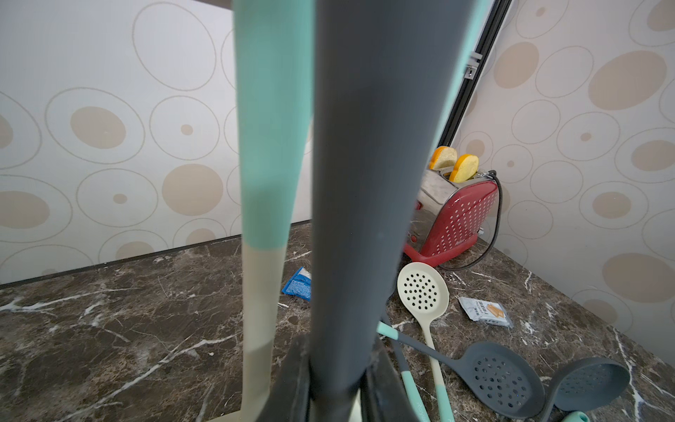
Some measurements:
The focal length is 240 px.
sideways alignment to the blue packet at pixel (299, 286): left by 6.4 centimetres
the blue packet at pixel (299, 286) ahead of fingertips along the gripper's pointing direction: 25.9 centimetres
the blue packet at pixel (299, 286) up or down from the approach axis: down
